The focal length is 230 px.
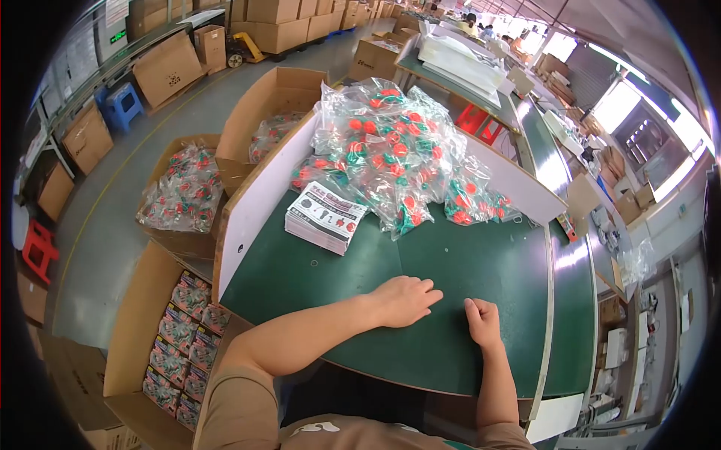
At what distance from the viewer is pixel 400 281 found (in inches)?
15.57

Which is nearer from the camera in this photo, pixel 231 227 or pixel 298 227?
pixel 231 227

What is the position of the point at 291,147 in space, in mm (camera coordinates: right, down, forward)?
(-145, -143, 397)

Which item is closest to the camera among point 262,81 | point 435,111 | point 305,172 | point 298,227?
point 298,227

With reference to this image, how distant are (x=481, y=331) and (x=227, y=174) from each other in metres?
0.871

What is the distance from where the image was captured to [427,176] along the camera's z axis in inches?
18.94

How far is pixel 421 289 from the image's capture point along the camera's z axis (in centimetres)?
38.6

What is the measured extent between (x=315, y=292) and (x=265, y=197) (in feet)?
0.663

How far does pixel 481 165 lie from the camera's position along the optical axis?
57.0 centimetres

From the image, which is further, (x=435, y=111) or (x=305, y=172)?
(x=435, y=111)

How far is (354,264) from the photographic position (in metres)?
0.449

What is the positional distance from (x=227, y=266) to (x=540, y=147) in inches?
76.06

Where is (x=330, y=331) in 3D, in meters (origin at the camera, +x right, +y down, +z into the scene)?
(-0.056, 0.155, 0.307)

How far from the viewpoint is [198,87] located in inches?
84.82

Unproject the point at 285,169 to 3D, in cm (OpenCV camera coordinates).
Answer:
(-16.2, -10.6, 42.2)

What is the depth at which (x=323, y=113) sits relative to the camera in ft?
1.439

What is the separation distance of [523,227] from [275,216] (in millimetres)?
724

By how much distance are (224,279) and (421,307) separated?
34.5cm

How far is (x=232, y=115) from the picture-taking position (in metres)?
0.732

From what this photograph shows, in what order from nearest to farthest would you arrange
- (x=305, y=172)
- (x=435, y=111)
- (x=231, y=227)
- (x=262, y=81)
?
1. (x=231, y=227)
2. (x=305, y=172)
3. (x=435, y=111)
4. (x=262, y=81)

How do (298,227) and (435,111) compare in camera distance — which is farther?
(435,111)

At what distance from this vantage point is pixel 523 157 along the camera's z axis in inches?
37.74

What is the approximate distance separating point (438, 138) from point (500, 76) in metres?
1.149
